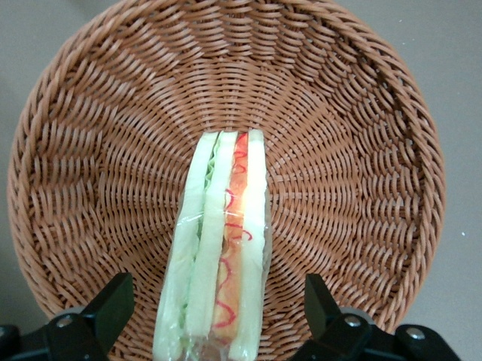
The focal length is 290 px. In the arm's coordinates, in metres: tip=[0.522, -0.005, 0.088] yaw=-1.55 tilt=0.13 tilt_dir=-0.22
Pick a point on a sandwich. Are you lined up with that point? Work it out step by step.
Sandwich: at (222, 256)
Going straight down, the gripper lands at: (221, 277)
Gap right in the picture ~ 0.001 m
Gap up in the picture ~ 0.015 m
Picture right, in the arm's axes = (cos(yaw), sin(yaw)) = (cos(-1.55), sin(-1.55)) = (0.021, -1.000)
Picture up, in the arm's axes = (-sin(yaw), cos(yaw)) = (1.000, 0.021)
Move = gap right * picture right + gap up * picture up = 0.001 * (0.021, -1.000) + 0.015 * (1.000, 0.021) = (0.015, -0.001) m
Goal = tip + move = (0.522, -0.005) + (0.015, -0.001) = (0.537, -0.006) m
Length of the move = sqrt(0.015**2 + (-0.001)**2) = 0.015 m
Lined up (within 0.02 m)? 0.015 < 0.02, so yes
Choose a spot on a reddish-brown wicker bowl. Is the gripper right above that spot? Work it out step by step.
Reddish-brown wicker bowl: at (361, 150)
Going straight down, the gripper lands at: (221, 277)
Gap right in the picture ~ 0.113 m
Gap up in the picture ~ 0.075 m
Picture right, in the arm's axes = (cos(yaw), sin(yaw)) = (cos(-1.55), sin(-1.55)) = (0.021, -1.000)
Picture up, in the arm's axes = (-sin(yaw), cos(yaw)) = (1.000, 0.021)
Move = gap right * picture right + gap up * picture up = 0.113 * (0.021, -1.000) + 0.075 * (1.000, 0.021) = (0.077, -0.111) m
Goal = tip + move = (0.522, -0.005) + (0.077, -0.111) = (0.599, -0.116) m
Length of the move = sqrt(0.077**2 + (-0.111)**2) = 0.135 m
Lined up (within 0.02 m)? 0.135 >= 0.02, so no
